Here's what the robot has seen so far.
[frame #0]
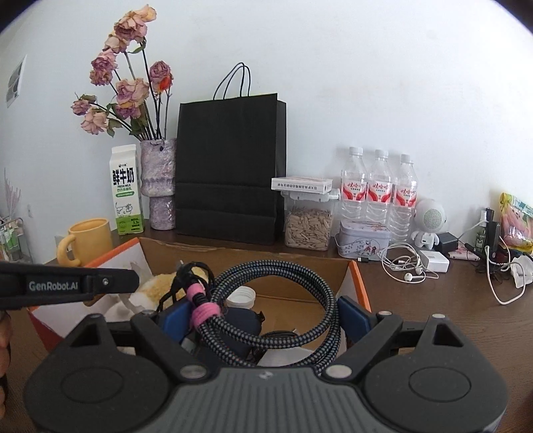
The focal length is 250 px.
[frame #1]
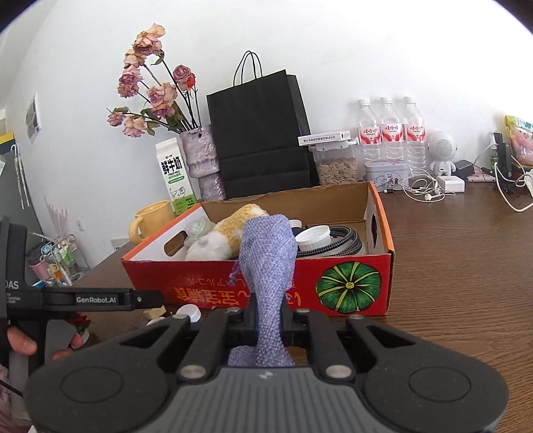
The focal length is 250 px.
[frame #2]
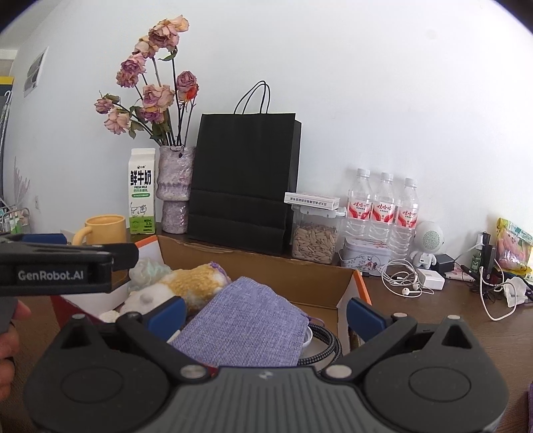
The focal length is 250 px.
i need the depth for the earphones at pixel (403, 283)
~45.8 centimeters

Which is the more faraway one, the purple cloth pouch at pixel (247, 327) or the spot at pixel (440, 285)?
the spot at pixel (440, 285)

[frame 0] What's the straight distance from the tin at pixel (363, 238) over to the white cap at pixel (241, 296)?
~28.3 centimeters

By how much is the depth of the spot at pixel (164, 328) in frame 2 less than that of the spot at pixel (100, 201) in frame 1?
105.8 centimeters

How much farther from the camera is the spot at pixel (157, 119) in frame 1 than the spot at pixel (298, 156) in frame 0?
9.1 centimeters

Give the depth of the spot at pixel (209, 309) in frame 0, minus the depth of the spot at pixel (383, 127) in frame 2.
-42.2 centimeters

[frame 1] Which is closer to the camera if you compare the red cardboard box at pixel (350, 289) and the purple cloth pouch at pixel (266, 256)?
the purple cloth pouch

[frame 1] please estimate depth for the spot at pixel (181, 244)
~42.5 centimeters

